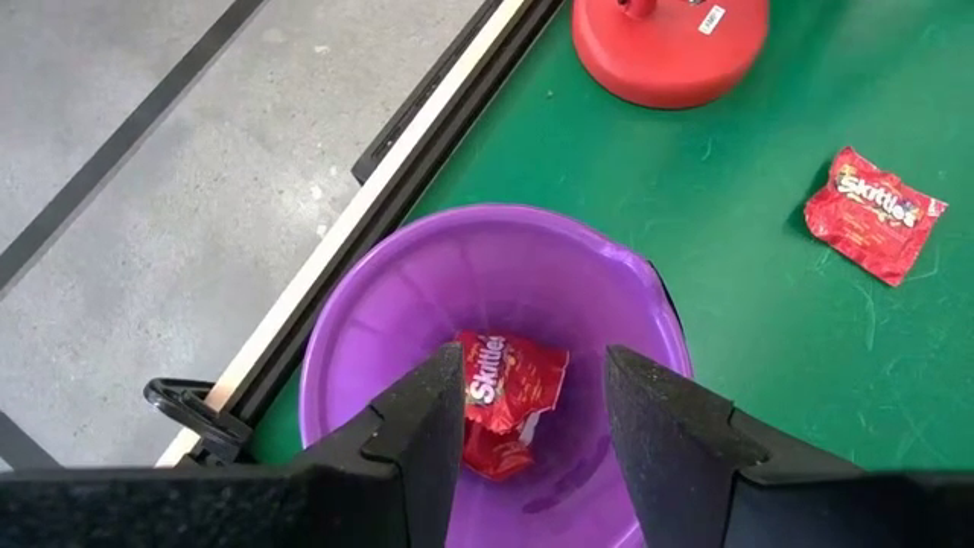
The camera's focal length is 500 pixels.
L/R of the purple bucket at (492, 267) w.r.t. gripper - Left
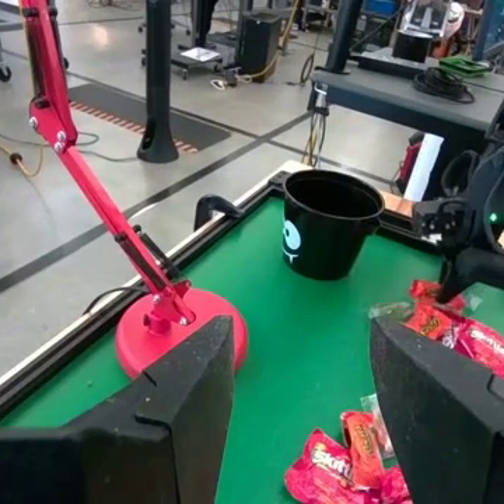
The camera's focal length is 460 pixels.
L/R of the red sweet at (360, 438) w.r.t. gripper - Right
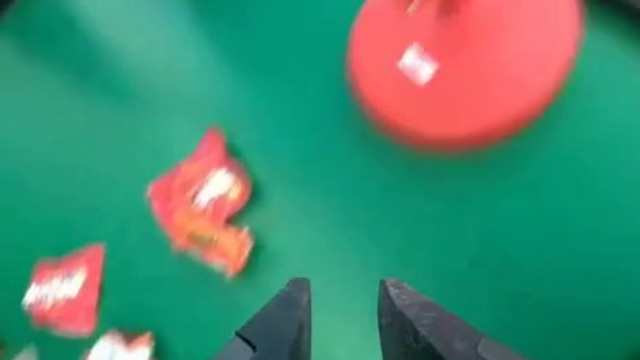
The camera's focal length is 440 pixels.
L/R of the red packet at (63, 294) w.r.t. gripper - Left
